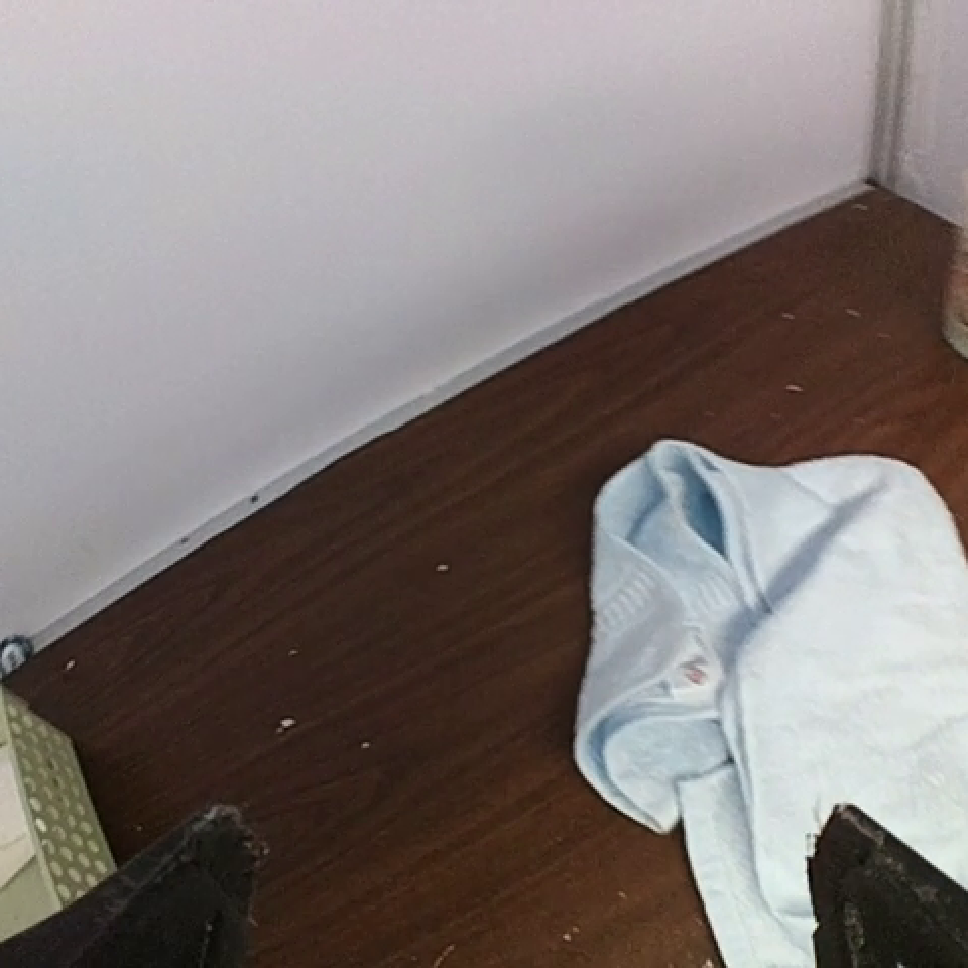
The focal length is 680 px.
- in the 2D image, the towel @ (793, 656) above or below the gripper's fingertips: above
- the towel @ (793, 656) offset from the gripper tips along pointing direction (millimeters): 195
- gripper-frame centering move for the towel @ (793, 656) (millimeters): right 133 / down 112
